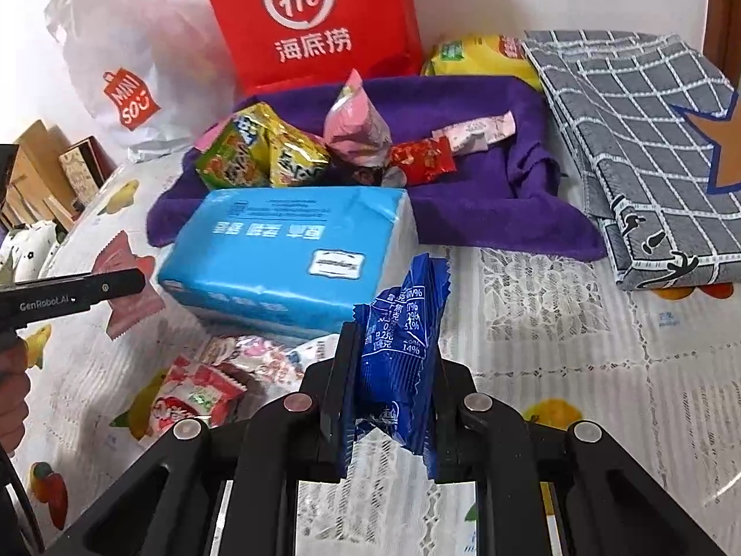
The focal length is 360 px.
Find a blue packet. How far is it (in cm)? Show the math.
Position in the image: (401, 322)
Edges: (363, 346), (437, 356)
Span in the image = √((437 - 363)² + (356 - 346)²) = 75 px
True span ≈ 2.0 cm
Depth = focal length × true span / span in the image = 360 × 2.0 / 75 = 9.6 cm
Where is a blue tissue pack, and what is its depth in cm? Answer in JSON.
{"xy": [271, 261], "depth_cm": 18.7}
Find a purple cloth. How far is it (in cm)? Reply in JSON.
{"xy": [498, 201], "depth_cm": 21.9}
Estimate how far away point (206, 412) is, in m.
0.17
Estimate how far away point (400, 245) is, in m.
0.20
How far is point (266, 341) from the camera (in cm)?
19.0
